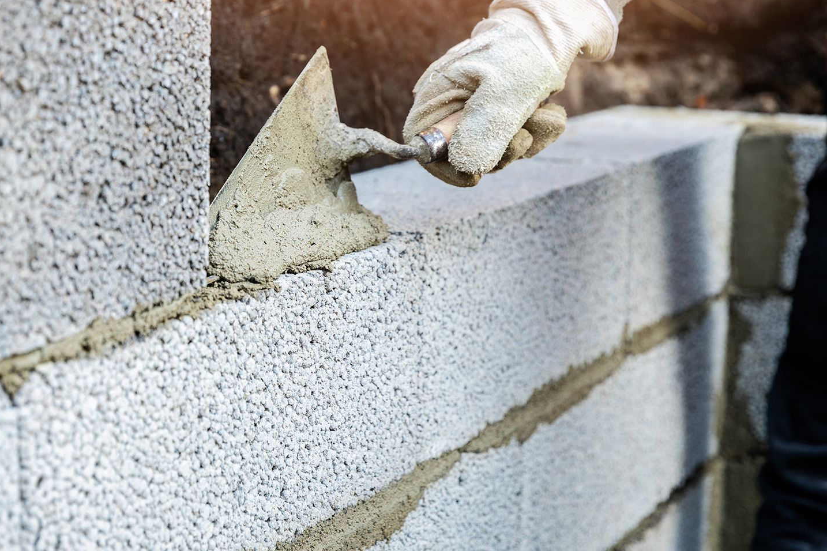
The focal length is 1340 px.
Operator: how far is the beige work glove near (512, 70) from the trowel near (303, 186) in real life
Robot: around 0.177 metres
